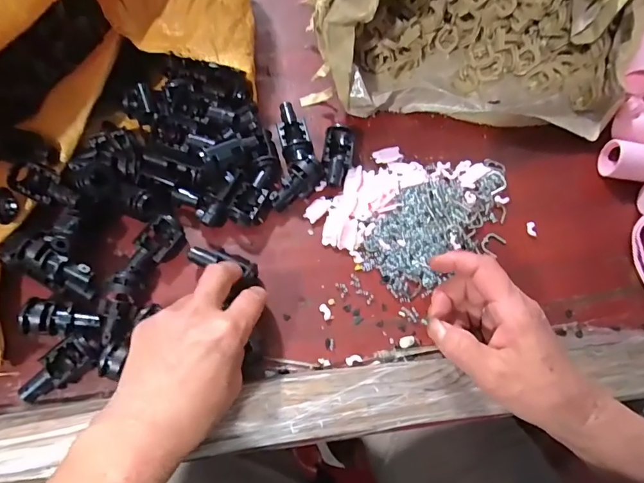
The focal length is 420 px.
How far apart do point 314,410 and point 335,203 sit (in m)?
0.163

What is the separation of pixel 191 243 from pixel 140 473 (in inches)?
7.01

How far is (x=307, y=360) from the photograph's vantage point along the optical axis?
317 millimetres

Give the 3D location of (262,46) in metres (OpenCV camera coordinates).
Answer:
(-0.059, -0.193, 0.418)

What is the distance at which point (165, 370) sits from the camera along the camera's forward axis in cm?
23.1

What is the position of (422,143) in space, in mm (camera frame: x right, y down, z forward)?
(93, -90, 387)

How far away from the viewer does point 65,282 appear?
12.34 inches

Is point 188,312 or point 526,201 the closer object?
point 188,312

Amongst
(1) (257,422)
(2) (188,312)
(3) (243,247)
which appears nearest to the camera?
(2) (188,312)

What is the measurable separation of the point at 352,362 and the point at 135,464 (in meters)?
0.159

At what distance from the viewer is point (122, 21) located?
0.348 metres

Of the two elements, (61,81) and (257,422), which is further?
(61,81)

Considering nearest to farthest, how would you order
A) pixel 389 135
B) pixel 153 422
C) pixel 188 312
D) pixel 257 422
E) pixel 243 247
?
pixel 153 422
pixel 188 312
pixel 257 422
pixel 243 247
pixel 389 135

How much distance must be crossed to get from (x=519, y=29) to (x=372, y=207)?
23.0 cm

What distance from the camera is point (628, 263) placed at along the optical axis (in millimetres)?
348

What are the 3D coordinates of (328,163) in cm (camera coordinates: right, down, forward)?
(0.5, -6.7, 36.0)

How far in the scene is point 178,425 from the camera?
22.0 centimetres

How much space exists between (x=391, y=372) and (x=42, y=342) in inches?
10.28

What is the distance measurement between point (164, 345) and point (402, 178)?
0.747 feet

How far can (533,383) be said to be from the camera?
9.58 inches

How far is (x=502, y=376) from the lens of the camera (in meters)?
0.248

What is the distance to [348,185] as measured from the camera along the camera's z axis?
36.2 centimetres

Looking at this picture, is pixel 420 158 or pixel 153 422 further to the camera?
pixel 420 158
